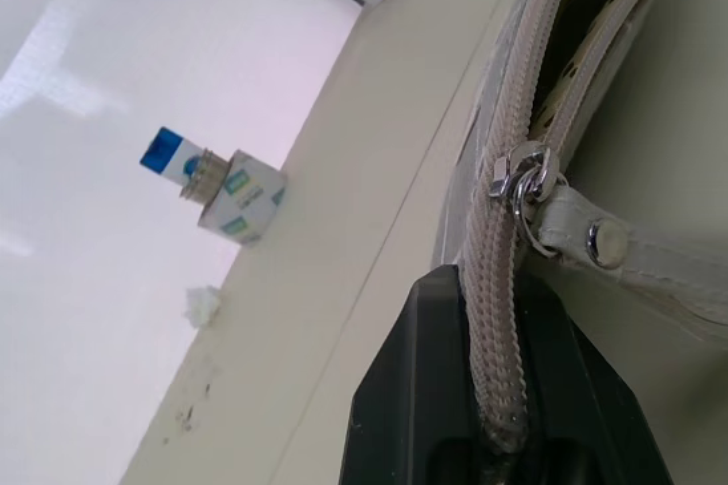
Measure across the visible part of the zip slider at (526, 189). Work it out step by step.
Actual span ≈ 1.4 cm
Edges: (521, 236), (532, 141)
Span in the image = √((532 − 521)² + (236 − 141)²) = 96 px
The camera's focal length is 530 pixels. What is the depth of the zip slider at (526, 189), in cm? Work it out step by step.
Distance from the camera = focal length × actual span / span in the image = 530 × 1.4 / 96 = 7.7 cm
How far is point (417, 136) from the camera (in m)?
0.313
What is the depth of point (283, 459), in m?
0.262
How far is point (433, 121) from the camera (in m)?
0.303
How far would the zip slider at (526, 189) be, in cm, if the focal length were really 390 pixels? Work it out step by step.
Distance from the camera = focal length × actual span / span in the image = 390 × 1.4 / 96 = 5.7 cm
